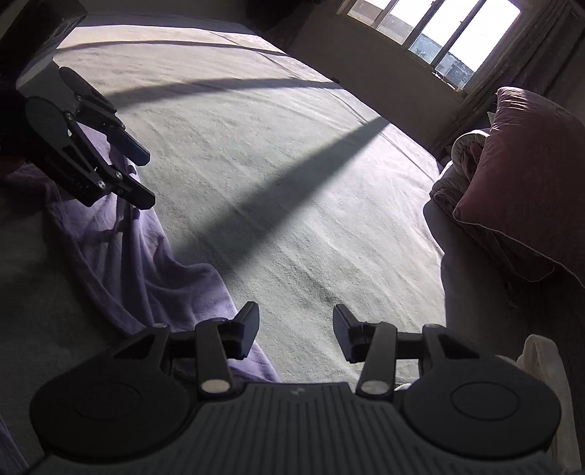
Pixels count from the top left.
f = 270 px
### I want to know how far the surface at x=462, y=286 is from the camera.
Around 17.0 inches.

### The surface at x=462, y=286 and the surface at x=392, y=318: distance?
Around 9.5 inches.

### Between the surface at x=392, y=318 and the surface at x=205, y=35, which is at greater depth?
The surface at x=205, y=35.

